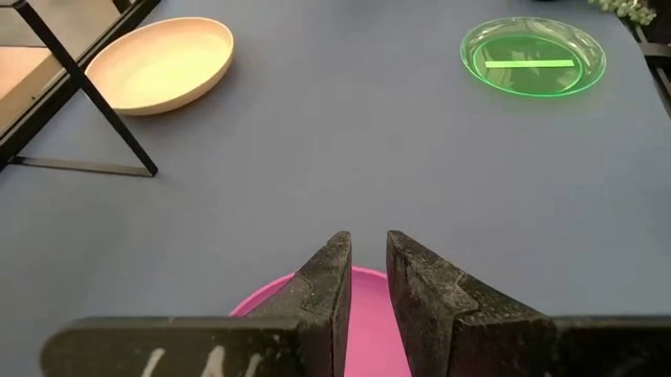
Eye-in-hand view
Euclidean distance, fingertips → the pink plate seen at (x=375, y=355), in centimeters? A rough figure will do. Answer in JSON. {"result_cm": 16}
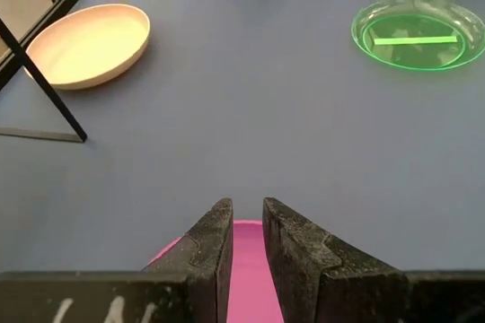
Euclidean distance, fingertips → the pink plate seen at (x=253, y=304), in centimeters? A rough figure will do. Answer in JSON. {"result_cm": 16}
